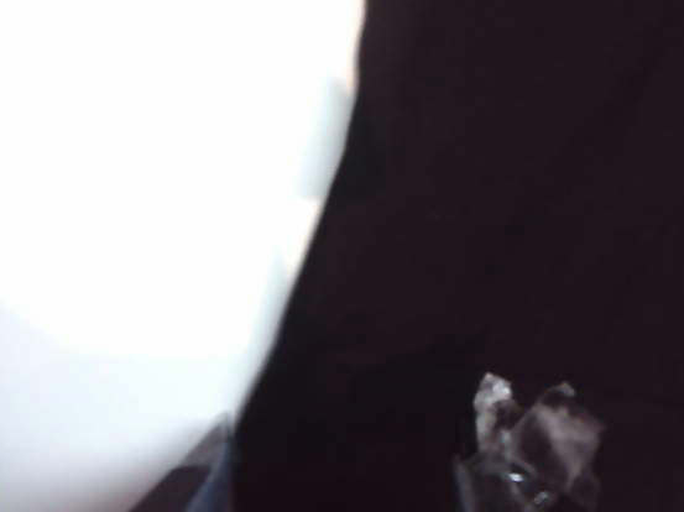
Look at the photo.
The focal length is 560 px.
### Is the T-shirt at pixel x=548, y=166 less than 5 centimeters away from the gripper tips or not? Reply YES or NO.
NO.

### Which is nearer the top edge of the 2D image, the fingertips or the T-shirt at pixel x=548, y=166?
The T-shirt at pixel x=548, y=166.

